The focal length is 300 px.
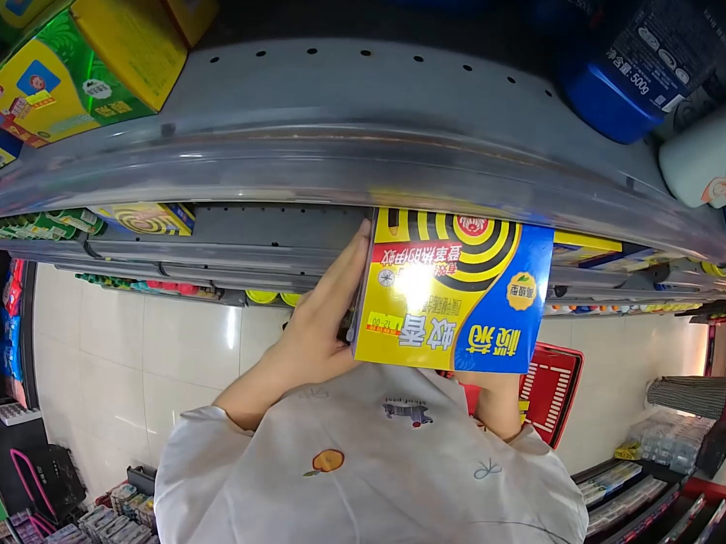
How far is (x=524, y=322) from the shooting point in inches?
7.44

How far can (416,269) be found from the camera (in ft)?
0.594

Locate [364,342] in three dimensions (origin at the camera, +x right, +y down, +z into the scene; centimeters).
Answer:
(0.1, 4.3, 18.0)

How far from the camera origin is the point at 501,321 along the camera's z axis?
188mm

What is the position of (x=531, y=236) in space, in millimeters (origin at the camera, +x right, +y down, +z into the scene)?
(118, -24, 185)

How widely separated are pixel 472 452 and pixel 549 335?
1.442m

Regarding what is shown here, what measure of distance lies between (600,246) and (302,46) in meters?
0.344

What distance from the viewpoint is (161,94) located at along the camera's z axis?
0.314 feet

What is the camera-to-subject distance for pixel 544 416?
0.718m

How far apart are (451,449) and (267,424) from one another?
17.8 cm

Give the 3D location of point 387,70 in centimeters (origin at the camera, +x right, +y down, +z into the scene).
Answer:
(1.2, -8.9, 11.0)

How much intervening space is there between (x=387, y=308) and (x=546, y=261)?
4.77 inches

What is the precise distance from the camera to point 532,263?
0.186 meters

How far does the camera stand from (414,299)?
183 millimetres

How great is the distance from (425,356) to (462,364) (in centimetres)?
2.8

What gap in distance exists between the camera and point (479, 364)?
0.188m

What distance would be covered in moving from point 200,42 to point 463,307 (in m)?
0.225

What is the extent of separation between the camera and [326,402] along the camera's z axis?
0.945 ft
